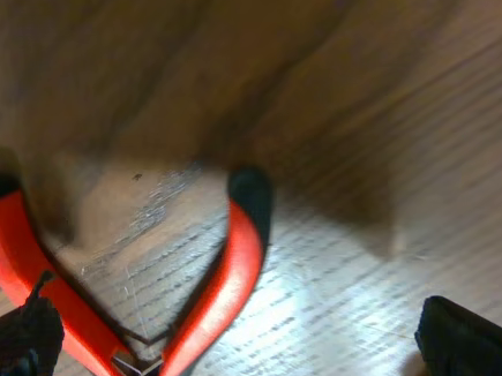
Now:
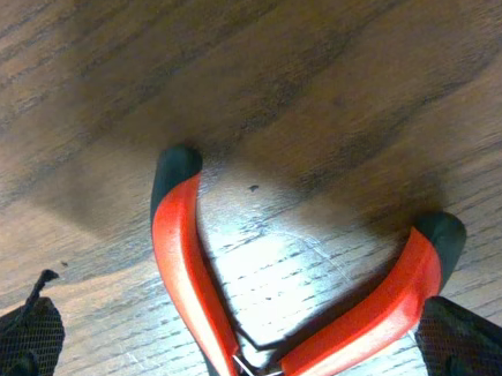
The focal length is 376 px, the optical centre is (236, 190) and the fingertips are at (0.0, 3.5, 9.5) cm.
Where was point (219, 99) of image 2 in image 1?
[84, 94]
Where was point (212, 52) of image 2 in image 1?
[66, 48]
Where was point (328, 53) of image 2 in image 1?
[182, 31]
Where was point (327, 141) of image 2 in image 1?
[199, 120]
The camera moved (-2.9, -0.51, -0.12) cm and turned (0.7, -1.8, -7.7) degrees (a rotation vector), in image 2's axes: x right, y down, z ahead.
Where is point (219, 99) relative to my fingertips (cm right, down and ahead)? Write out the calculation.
In image 1: (84, 94)
Lens distortion: small
Corrected for the turn = (84, 94) rotated by (-0.7, 1.8, 7.7) degrees = (112, 82)
Shift in x = 112 − 219 = -107 px
Pixels from centre = 112 − 236 = -124 px
Depth = (focal length × move right − pixels from centre × move ahead) ÷ shift = (376 × (-2.9) − (-124) × (-0.12)) ÷ (-107) = (-1090.4 − 14.88) ÷ (-107) = -1105.28 ÷ (-107) = 10.3 cm
Right of the camera = (x − centre x) × depth ÷ focal length = (219 − 236) × 10.3 ÷ 376 = -0.5 cm
Down from the camera = (y − centre y) × depth ÷ focal length = (99 − 190) × 10.3 ÷ 376 = -2.5 cm
From the fingertips = (right, down, depth) − fingertips = (-0.5, -2.5, 10.3) − (0.0, 3.5, 9.5) = (-0.5, -6.0, 0.8) cm
If I closed now, would that point be between the fingertips? no
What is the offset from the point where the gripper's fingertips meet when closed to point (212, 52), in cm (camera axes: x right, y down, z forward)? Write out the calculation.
In image 1: (66, 48)
Lens distortion: small
Corrected for the turn = (66, 48) rotated by (-0.7, 1.8, 7.7) degrees = (101, 35)
Shift in x = 101 − 212 = -111 px
Pixels from centre = 101 − 236 = -135 px
Depth = (focal length × move right − pixels from centre × move ahead) ÷ shift = (376 × (-2.9) − (-135) × (-0.12)) ÷ (-111) = (-1090.4 − 16.2) ÷ (-111) = -1106.6 ÷ (-111) = 10.0 cm
Right of the camera = (x − centre x) × depth ÷ focal length = (212 − 236) × 10.0 ÷ 376 = -0.6 cm
Down from the camera = (y − centre y) × depth ÷ focal length = (52 − 190) × 10.0 ÷ 376 = -3.7 cm
From the fingertips = (right, down, depth) − fingertips = (-0.6, -3.7, 10.0) − (0.0, 3.5, 9.5) = (-0.6, -7.2, 0.5) cm
If I closed now, would that point be between the fingertips? no
